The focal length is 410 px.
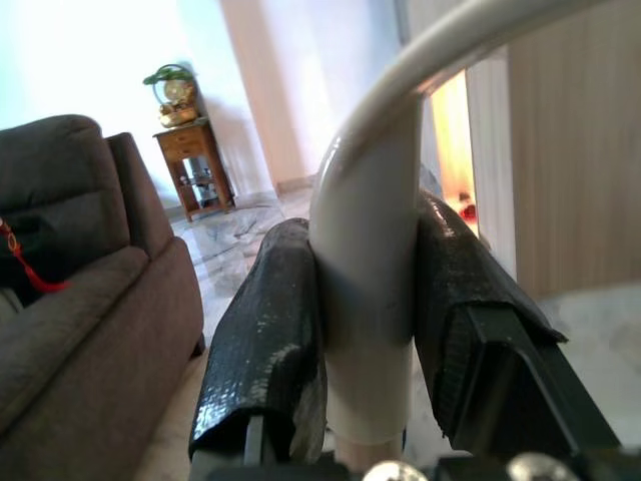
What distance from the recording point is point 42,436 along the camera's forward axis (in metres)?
0.799

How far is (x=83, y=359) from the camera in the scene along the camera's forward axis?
2.778 feet

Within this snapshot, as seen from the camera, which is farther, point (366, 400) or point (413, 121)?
point (366, 400)

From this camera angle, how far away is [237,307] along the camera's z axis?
6.1cm

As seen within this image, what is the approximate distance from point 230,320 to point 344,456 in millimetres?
57

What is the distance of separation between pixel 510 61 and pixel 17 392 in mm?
1290

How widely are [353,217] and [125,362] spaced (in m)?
1.017

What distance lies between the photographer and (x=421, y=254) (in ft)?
0.238

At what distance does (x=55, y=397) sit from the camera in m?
0.812

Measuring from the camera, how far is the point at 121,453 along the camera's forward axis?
902 mm

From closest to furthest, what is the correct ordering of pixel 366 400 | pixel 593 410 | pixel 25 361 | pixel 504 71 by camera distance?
pixel 593 410 < pixel 366 400 < pixel 25 361 < pixel 504 71

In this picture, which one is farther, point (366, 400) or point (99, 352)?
point (99, 352)

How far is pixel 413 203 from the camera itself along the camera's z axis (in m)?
0.073

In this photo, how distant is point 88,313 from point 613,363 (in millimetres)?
1218

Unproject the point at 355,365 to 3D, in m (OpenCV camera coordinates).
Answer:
(0.007, 0.027, 0.086)

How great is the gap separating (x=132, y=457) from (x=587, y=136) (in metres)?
1.375

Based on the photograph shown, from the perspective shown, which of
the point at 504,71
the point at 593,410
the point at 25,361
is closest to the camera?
the point at 593,410

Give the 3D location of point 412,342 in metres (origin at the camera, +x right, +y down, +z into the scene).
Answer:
(0.020, 0.023, 0.088)

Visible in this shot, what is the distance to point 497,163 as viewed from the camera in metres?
1.231

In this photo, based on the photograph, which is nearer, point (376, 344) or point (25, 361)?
point (376, 344)

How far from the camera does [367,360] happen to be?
0.086 meters

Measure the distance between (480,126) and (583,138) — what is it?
33.6 cm

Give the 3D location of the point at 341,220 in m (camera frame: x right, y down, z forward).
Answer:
(0.004, -0.003, 0.072)
